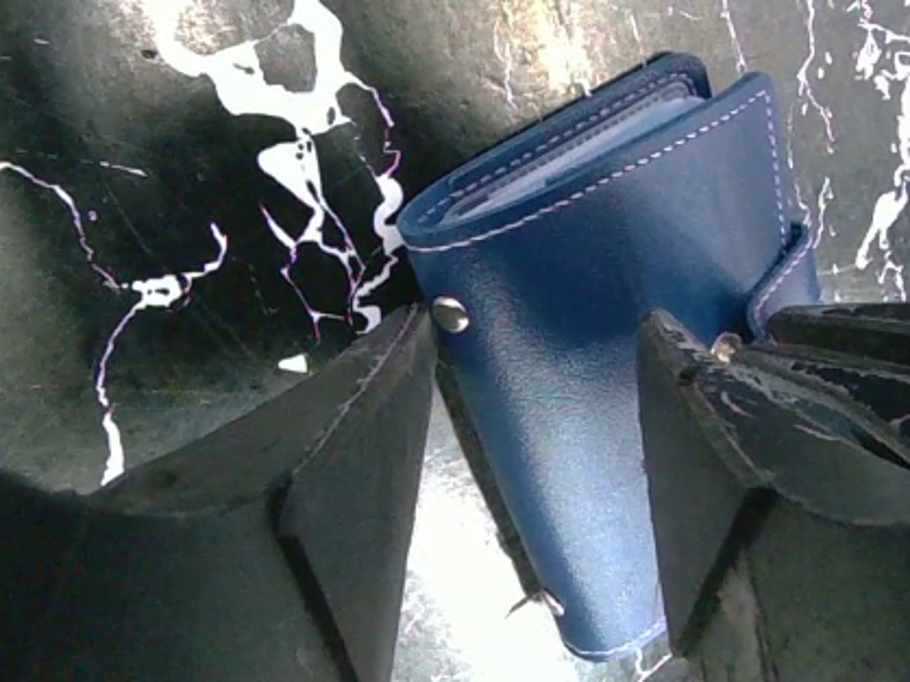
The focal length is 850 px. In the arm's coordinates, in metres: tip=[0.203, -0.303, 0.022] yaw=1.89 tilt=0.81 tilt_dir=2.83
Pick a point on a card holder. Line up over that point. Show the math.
Card holder: pixel (604, 258)
Going straight down, the gripper lands at: (529, 329)
Error right in the picture ≈ 0.012 m
Error up in the picture ≈ 0.013 m
Picture right, in the arm's axes = (cos(yaw), sin(yaw)) = (cos(1.89), sin(1.89)) = (-0.314, 0.949)
Picture up, in the arm's axes = (-sin(yaw), cos(yaw)) = (-0.949, -0.314)
Move = error right · picture right + error up · picture up = 0.012 · (-0.314, 0.949) + 0.013 · (-0.949, -0.314) = (-0.016, 0.007) m
New position = tip + move = (0.203, -0.303) + (-0.016, 0.007) = (0.187, -0.296) m
Length of the move = √((-0.016)² + 0.007²) = 0.017 m
Lined up to begin with (within 0.02 m)? 0.017 < 0.02, so yes
